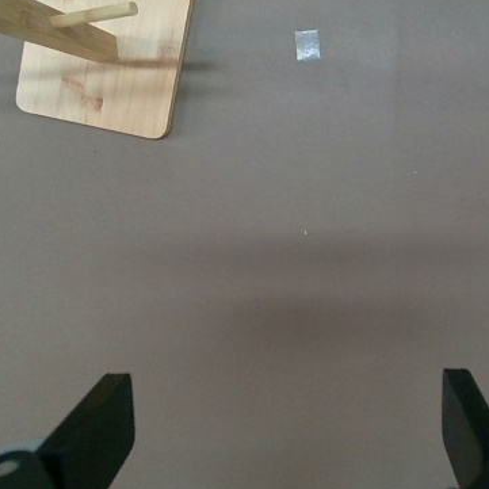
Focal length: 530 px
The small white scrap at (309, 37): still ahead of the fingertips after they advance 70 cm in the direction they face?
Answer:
no
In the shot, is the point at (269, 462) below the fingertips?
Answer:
yes
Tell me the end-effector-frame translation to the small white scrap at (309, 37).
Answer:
left by 0.5 cm, up by 18.0 cm, forward by 39.3 cm
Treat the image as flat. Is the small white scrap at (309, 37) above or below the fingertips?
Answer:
above
